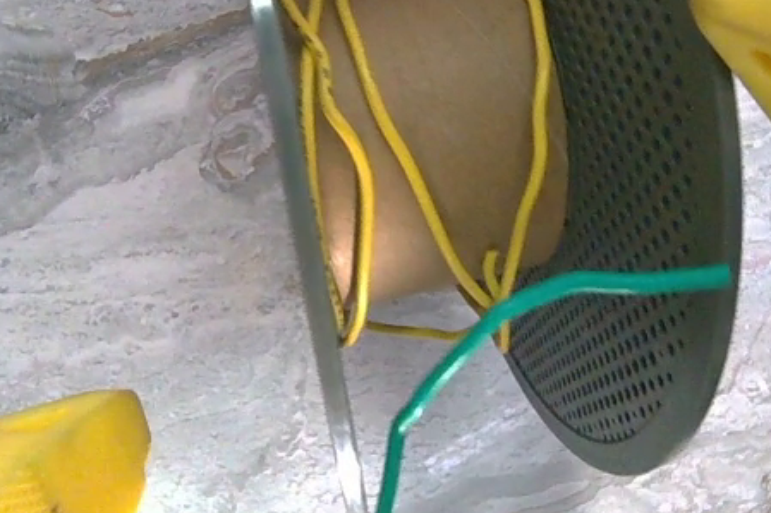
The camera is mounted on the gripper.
Operator: TCP to the brown cardboard core, side/vertical/depth components?
Robot: Left by 0.1 in; up by 1.4 in; forward by 3.4 in
